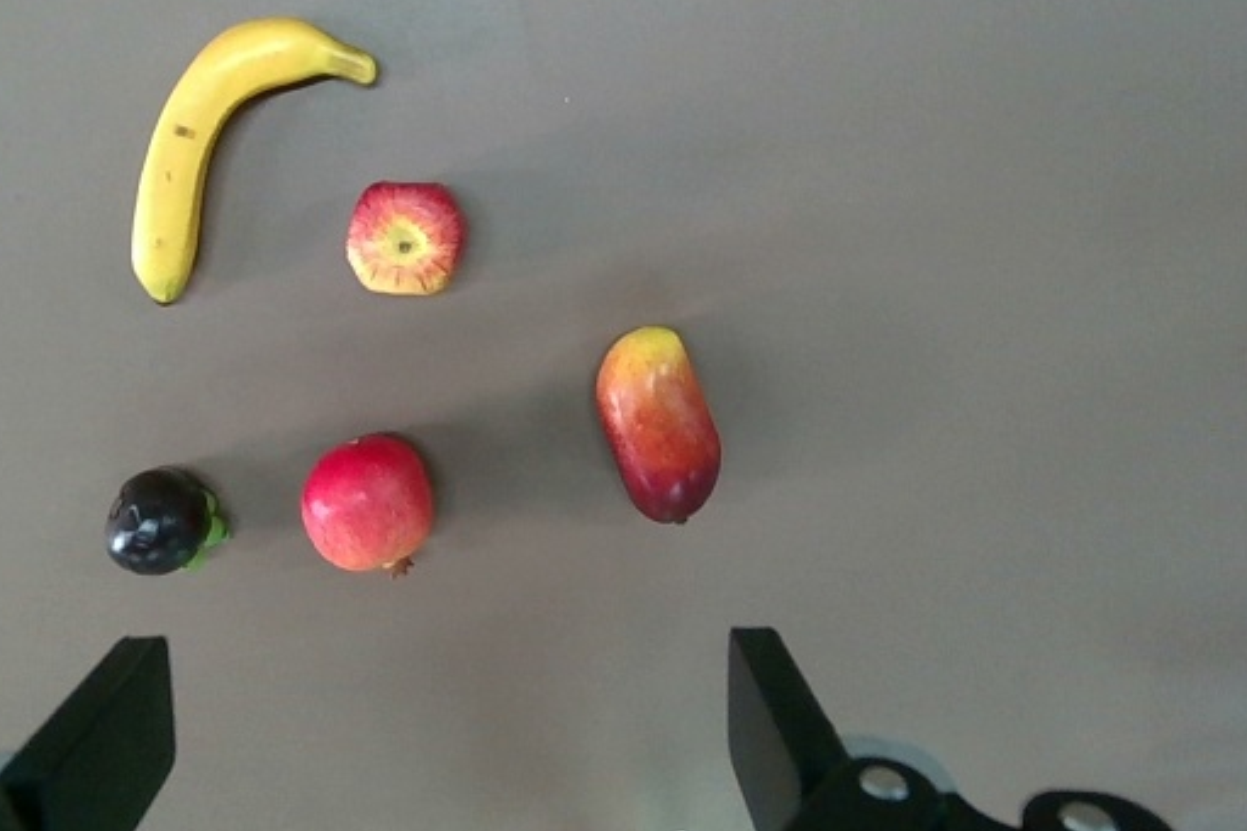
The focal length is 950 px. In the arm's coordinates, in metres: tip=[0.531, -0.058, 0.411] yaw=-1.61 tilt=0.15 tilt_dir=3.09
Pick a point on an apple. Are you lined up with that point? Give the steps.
Apple: pixel (407, 225)
Going straight down, the gripper lands at: (500, 236)
Error right in the picture ≈ -0.049 m
Error up in the picture ≈ 0.017 m
Picture right, in the arm's axes = (cos(yaw), sin(yaw)) = (cos(-1.61), sin(-1.61)) = (-0.039, -0.999)
Picture up, in the arm's axes = (-sin(yaw), cos(yaw)) = (0.999, -0.039)
Move = error right * picture right + error up * picture up = -0.049 * (-0.039, -0.999) + 0.017 * (0.999, -0.039) = (0.019, 0.048) m
New position = tip + move = (0.531, -0.058) + (0.019, 0.048) = (0.550, -0.010) m
Distance to move = sqrt(0.019^2 + 0.048^2) = 0.052 m
Lined up (within 0.02 m)? 0.052 >= 0.02, so no
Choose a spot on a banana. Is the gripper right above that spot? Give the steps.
Banana: pixel (261, 54)
Going straight down, the gripper lands at: (500, 236)
Error right in the picture ≈ -0.128 m
Error up in the picture ≈ 0.108 m
Picture right, in the arm's axes = (cos(yaw), sin(yaw)) = (cos(-1.61), sin(-1.61)) = (-0.039, -0.999)
Picture up, in the arm's axes = (-sin(yaw), cos(yaw)) = (0.999, -0.039)
Move = error right * picture right + error up * picture up = -0.128 * (-0.039, -0.999) + 0.108 * (0.999, -0.039) = (0.113, 0.124) m
New position = tip + move = (0.531, -0.058) + (0.113, 0.124) = (0.644, 0.066) m
Distance to move = sqrt(0.113^2 + 0.124^2) = 0.168 m
Lined up (within 0.02 m)? 0.168 >= 0.02, so no
